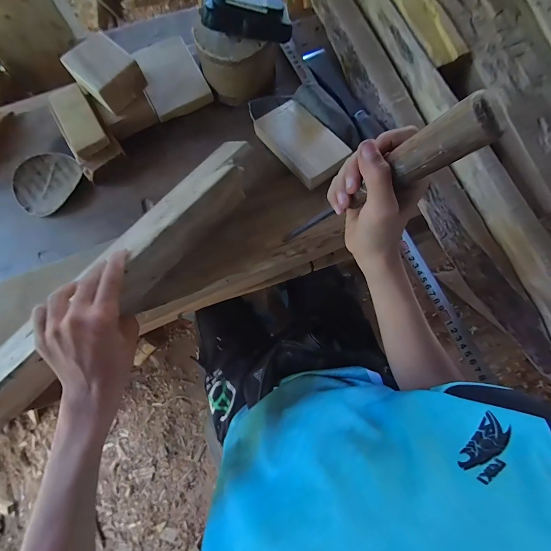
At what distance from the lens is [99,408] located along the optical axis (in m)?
0.257

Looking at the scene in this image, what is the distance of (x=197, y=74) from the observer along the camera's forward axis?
0.429m

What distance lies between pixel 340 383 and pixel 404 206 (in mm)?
237

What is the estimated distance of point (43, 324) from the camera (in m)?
0.251

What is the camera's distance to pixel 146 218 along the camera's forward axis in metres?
0.337

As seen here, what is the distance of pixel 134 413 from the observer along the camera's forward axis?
1.072 m

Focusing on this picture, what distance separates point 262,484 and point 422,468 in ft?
0.483

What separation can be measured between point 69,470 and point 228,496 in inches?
5.55

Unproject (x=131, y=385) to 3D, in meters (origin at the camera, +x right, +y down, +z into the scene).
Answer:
(-0.522, 0.399, 1.084)

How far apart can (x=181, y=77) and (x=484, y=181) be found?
1.400 ft

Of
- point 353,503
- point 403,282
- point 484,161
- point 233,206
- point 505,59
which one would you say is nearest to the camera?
point 353,503

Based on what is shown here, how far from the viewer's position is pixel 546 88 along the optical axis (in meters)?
0.390

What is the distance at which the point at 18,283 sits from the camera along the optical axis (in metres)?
0.370

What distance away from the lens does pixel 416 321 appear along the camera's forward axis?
28.9 centimetres

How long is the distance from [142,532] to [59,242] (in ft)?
3.611

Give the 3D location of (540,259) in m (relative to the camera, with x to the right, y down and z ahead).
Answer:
(0.296, -0.018, 0.334)

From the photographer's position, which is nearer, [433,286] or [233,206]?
[233,206]

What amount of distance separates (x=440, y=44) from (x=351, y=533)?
0.547m

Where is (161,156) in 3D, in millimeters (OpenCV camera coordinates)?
(-159, -166, 417)

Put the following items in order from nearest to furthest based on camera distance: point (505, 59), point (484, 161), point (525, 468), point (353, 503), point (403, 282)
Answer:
point (525, 468), point (353, 503), point (403, 282), point (484, 161), point (505, 59)

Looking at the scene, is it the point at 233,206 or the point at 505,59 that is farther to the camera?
the point at 505,59

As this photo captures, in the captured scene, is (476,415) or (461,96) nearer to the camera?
(476,415)

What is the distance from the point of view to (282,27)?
1.222ft
